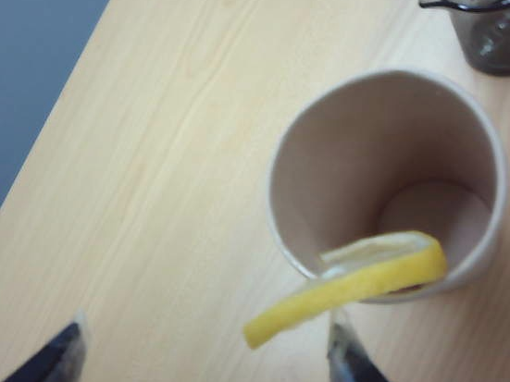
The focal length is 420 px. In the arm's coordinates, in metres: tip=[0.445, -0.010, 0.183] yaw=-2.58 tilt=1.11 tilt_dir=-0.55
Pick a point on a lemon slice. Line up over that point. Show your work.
Lemon slice: pixel (377, 265)
Where the gripper would land: (421, 357)
Offset right in the image ≈ 0.031 m, ignoring height (the point only appears left of the landing spot because of the viewpoint)
Offset up in the image ≈ 0.017 m
Image right, in the arm's axes = (cos(yaw), sin(yaw)) = (cos(-2.58), sin(-2.58)) = (-0.846, -0.533)
Image up, in the arm's axes = (-sin(yaw), cos(yaw)) = (0.533, -0.846)
Move = offset right × image right + offset up × image up = 0.031 × (-0.846, -0.533) + 0.017 × (0.533, -0.846) = (-0.017, -0.031) m
Goal = tip + move = (0.445, -0.010) + (-0.017, -0.031) = (0.428, -0.041) m
Distance to move = √((-0.017)² + (-0.031)²) = 0.035 m
Lined up to begin with (within 0.02 m)? 0.035 ≥ 0.02, so no
